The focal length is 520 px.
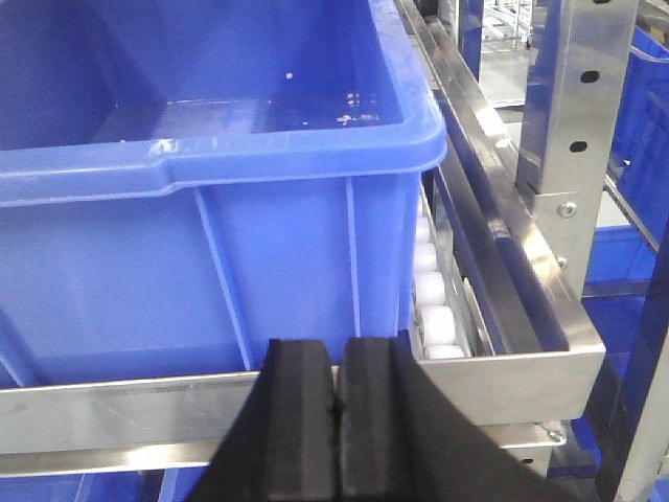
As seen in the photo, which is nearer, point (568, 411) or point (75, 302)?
point (75, 302)

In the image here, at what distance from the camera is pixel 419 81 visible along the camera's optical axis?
25.7cm

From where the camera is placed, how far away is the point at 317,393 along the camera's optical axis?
0.09 metres

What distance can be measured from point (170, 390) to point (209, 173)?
14.9 centimetres

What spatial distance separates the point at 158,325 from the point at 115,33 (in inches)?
18.54

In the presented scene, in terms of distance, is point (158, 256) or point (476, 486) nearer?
point (476, 486)

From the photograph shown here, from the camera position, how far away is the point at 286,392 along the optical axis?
9.3 cm

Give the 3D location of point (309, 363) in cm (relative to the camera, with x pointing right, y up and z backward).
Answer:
(-0.4, -2.6, -10.2)

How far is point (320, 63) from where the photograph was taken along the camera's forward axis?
0.65m

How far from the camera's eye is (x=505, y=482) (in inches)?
2.76

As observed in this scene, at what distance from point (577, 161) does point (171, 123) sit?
453 mm

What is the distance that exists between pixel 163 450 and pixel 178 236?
0.529ft

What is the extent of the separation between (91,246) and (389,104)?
6.63 inches

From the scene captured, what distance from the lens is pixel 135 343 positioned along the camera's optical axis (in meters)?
0.30

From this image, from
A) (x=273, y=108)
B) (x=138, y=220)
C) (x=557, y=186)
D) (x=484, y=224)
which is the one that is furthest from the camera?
(x=273, y=108)

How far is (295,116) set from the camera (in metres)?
0.62

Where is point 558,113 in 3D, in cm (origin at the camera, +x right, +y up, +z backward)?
(16.0, 8.6, -36.8)

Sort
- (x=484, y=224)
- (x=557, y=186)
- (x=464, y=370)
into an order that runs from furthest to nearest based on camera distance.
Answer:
(x=484, y=224), (x=557, y=186), (x=464, y=370)

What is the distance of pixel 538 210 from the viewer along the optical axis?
0.41 m

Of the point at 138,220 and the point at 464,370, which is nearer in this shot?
the point at 138,220

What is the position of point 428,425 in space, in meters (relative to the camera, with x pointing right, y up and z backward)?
(0.015, -0.031, -0.083)

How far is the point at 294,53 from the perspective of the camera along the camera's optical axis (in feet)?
2.11

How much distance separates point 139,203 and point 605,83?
314mm
